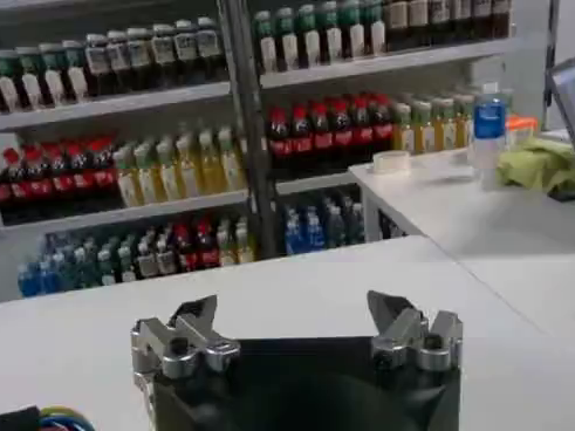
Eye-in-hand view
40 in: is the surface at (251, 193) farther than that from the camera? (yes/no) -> Yes.
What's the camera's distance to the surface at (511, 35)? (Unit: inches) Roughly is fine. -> 53 in.
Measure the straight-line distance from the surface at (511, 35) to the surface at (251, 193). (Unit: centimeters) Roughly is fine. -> 104 cm.
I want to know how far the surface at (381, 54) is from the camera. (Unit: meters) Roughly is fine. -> 1.32 m.
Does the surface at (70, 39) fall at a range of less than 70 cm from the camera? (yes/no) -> No.
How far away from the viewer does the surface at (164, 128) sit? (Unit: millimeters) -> 1568 mm.
